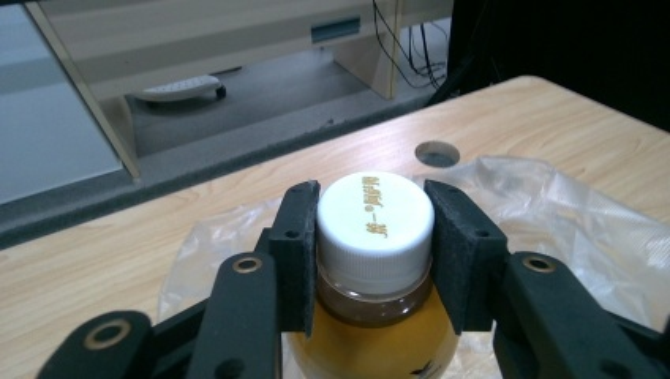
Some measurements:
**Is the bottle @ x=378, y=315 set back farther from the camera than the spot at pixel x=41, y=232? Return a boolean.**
False

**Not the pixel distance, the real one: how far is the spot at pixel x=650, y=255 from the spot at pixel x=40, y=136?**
144.7 centimetres.

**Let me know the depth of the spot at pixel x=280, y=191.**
35.3 centimetres.

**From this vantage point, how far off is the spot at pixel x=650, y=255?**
20.0 centimetres.

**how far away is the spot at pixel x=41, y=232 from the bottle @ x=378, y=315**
145.2 centimetres.

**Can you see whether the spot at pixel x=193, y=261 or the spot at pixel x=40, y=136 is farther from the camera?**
The spot at pixel x=40, y=136.

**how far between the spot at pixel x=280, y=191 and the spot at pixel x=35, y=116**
112.9 centimetres.

